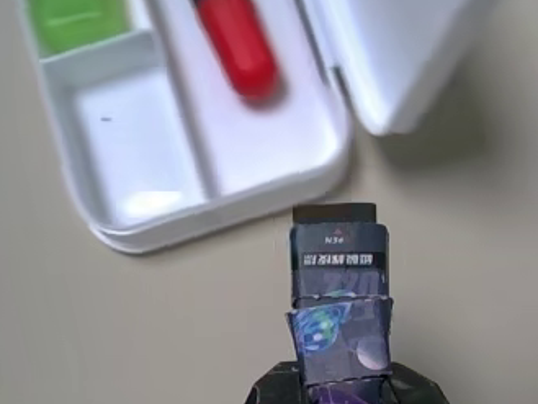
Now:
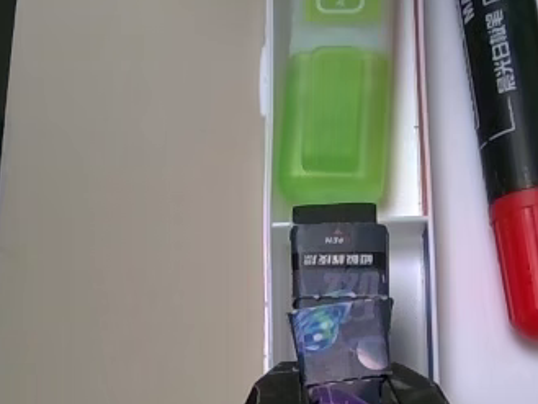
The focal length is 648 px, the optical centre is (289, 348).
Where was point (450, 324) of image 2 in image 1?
[193, 104]
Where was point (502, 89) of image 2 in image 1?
out of view
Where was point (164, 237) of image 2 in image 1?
out of view
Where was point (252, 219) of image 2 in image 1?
[31, 74]
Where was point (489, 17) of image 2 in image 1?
out of view
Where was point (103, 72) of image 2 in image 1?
out of view
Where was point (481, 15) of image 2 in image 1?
out of view
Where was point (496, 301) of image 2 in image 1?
[220, 79]
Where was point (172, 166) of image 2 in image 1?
out of view
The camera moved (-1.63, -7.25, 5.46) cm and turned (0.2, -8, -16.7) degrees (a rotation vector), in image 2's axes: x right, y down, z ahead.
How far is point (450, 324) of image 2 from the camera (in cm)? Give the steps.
Same point in image 1: (193, 104)
Lens distortion: small
Corrected for the turn = (193, 104) rotated by (-0.2, 8, 16.7) degrees = (356, 103)
Shift in y = 103 - 324 = -221 px
Pixels from centre = 103 - 348 = -245 px
Depth = (focal length * move down - pixels from centre * move ahead) / shift = (648 * (-7.25) - (-245) * 5.46) / (-221) = (-4698 - (-1337.7)) / (-221) = -3360.3 / (-221) = 15.2 cm
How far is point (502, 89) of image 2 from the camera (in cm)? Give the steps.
Same point in image 1: out of view, so can't triangulate
Depth ≈ 14.5 cm
